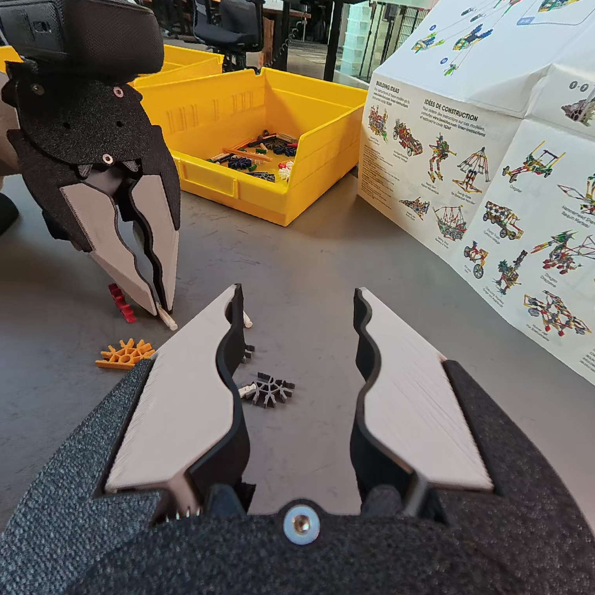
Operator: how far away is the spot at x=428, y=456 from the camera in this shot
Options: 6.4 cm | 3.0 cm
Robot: 6.4 cm
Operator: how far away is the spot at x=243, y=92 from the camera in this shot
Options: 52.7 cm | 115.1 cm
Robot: 52.7 cm
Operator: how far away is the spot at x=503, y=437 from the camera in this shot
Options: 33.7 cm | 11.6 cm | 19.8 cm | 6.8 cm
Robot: 6.8 cm
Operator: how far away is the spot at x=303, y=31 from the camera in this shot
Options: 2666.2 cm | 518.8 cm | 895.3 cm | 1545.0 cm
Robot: 518.8 cm
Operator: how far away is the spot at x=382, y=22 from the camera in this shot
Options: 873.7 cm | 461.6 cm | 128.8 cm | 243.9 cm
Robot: 461.6 cm
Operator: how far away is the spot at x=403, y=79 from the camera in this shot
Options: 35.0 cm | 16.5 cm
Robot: 35.0 cm
